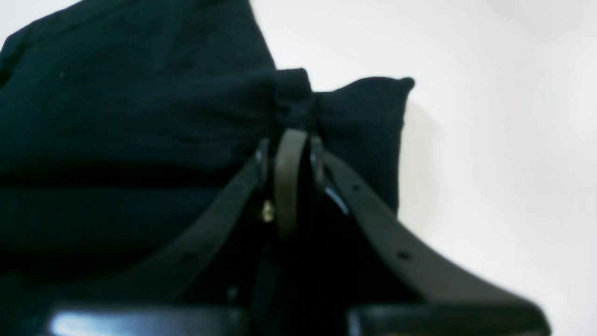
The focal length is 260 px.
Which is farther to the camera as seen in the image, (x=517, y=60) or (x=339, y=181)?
(x=517, y=60)

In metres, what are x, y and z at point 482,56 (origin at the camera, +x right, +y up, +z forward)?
(0.088, 0.053, 0.121)

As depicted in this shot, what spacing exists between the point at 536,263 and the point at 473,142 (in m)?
0.054

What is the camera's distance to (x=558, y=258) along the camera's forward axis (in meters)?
0.100

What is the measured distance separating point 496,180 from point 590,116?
5.2 cm

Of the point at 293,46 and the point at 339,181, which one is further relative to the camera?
the point at 293,46

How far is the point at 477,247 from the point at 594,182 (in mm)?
56

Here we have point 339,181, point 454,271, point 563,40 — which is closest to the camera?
point 454,271

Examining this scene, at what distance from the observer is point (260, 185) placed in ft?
0.292

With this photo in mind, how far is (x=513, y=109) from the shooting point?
11.4 centimetres

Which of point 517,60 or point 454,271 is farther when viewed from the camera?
point 517,60

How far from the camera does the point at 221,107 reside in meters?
0.134

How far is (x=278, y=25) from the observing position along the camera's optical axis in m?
0.140

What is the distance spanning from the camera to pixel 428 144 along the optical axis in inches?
4.51

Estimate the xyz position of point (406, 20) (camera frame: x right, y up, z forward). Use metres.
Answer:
(0.055, 0.077, 0.132)

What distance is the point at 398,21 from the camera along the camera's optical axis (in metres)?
0.132

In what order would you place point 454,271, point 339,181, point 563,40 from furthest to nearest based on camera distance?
point 563,40
point 339,181
point 454,271

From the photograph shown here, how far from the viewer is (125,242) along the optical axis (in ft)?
0.424

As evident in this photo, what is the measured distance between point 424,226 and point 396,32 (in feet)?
0.318

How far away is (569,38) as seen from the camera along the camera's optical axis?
0.118m

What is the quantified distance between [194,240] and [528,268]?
4.91 inches

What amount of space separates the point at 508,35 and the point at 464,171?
7.3 centimetres

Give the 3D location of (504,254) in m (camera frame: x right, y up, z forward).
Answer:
(0.083, -0.035, 0.102)
